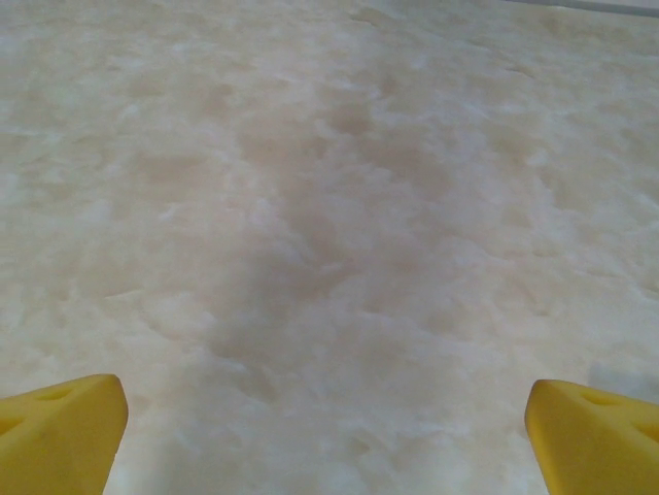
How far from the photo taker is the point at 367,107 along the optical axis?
0.339 m

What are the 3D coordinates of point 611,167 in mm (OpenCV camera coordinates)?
(234, -67, 325)

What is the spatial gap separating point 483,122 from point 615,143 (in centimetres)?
11.3

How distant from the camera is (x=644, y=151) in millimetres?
336

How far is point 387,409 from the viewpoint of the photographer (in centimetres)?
22.8

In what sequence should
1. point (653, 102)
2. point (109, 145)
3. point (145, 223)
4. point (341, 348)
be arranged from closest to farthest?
point (341, 348) → point (145, 223) → point (109, 145) → point (653, 102)

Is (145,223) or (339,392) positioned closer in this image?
(339,392)

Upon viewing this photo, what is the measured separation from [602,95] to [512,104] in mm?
92

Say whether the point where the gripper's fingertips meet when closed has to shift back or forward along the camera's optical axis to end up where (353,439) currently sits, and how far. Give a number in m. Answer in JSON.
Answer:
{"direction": "forward", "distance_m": 0.125}

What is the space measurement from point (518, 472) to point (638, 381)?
0.100m

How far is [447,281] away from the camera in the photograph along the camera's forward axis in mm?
268

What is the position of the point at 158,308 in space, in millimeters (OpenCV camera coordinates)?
(-101, 35, 247)

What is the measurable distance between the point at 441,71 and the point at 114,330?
1.110 ft

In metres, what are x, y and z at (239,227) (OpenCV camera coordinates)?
(-0.057, -0.016, 0.278)

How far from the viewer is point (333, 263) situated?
0.883 feet

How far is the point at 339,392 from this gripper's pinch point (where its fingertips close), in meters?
0.145

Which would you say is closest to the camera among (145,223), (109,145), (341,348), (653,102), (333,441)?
(333,441)

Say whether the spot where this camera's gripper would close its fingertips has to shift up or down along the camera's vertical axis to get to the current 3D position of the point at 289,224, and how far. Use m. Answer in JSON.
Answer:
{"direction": "up", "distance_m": 0.053}

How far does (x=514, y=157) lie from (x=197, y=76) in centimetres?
27.3

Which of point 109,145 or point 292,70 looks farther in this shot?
point 292,70

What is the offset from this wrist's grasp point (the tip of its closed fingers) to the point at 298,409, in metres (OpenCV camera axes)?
(-0.014, 0.054, 0.131)

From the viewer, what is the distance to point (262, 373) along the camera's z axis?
9.17 inches

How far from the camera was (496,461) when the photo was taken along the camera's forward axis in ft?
0.716

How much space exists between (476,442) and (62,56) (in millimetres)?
434

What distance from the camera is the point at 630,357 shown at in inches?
9.86

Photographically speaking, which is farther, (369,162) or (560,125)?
(560,125)

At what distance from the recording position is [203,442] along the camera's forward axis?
0.702ft
